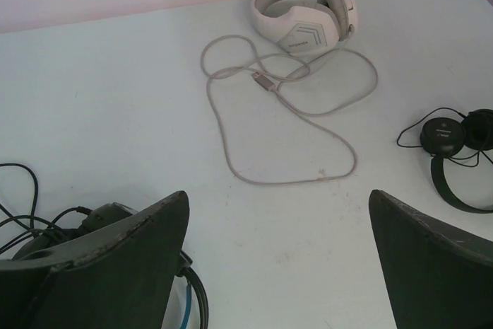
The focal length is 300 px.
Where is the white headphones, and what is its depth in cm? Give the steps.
Position in the image: (307, 30)
Edges: (255, 23), (357, 23)
Apparent span = 357 - 255 = 102 px
Physical span ≈ 18.9 cm
Depth = focal length · physical span / apparent span = 300 · 18.9 / 102 = 55.6 cm
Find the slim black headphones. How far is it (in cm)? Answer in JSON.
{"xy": [480, 133], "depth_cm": 51.0}
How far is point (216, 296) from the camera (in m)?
0.39
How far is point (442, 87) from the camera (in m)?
0.60
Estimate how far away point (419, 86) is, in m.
0.59
